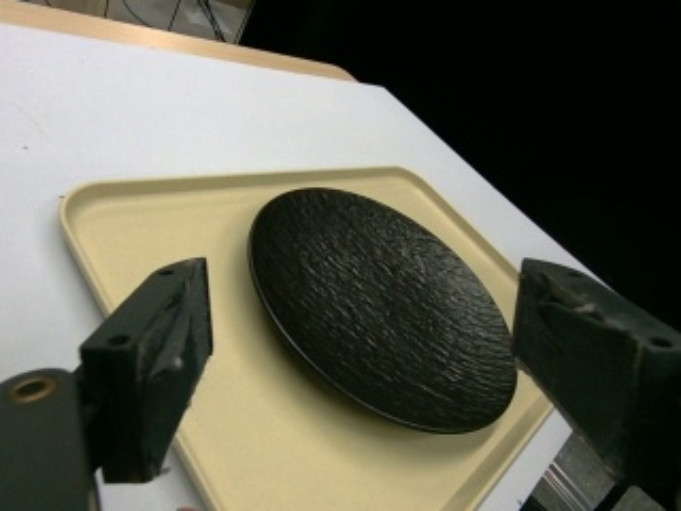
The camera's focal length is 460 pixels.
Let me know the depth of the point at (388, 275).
0.348 meters.
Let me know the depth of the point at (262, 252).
0.284 meters.
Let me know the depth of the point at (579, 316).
0.079 meters.
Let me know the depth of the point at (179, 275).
0.087 meters.
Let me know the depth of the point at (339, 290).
0.310 meters.
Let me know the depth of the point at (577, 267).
0.611 meters.
